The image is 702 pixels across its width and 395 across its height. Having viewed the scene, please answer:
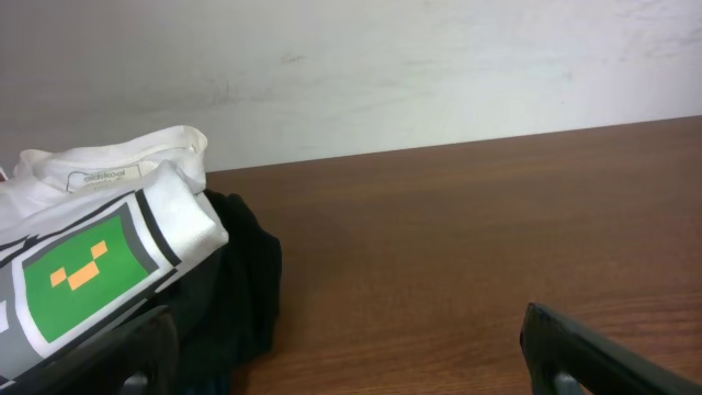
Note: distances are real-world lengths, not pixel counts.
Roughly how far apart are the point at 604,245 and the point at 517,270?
106 mm

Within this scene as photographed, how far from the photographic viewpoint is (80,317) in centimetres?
19.7

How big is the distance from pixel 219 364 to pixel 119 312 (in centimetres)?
7.7

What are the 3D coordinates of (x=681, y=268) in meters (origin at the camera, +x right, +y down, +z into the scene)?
(0.308, 0.066, 0.330)

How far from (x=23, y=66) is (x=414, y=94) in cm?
59.7

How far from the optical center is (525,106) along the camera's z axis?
0.613 metres

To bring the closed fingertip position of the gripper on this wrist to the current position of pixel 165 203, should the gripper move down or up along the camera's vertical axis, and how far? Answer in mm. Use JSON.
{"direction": "up", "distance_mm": 30}

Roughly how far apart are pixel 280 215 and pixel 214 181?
0.183m

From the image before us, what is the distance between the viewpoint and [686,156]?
51.6 cm

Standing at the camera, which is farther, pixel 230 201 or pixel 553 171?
pixel 553 171

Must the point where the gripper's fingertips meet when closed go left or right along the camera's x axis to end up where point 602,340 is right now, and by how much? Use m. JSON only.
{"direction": "right", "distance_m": 0.051}

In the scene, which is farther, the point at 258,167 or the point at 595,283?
the point at 258,167

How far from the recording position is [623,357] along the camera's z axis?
6.5 centimetres

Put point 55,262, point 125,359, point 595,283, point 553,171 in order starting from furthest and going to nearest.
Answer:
point 553,171 > point 595,283 > point 55,262 > point 125,359

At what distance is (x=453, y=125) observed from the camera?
2.034ft

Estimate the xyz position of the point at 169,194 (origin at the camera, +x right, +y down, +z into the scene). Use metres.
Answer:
(-0.118, -0.002, 0.228)

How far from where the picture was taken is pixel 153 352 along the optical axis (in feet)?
0.275

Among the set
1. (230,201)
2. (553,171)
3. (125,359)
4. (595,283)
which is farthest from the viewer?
(553,171)

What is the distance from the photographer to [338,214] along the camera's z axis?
47.0 cm

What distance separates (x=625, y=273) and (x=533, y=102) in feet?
1.216

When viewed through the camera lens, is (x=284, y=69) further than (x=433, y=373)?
Yes

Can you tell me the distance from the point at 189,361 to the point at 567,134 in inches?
26.06

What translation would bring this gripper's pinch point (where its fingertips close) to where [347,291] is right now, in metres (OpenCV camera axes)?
(-0.005, 0.057, 0.251)

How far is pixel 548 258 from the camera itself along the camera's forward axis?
35.9 centimetres

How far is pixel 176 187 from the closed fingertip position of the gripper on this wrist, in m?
0.184

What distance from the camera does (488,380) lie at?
25.4 centimetres

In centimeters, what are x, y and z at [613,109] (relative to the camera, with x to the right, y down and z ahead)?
(46.3, -15.8, 62.6)
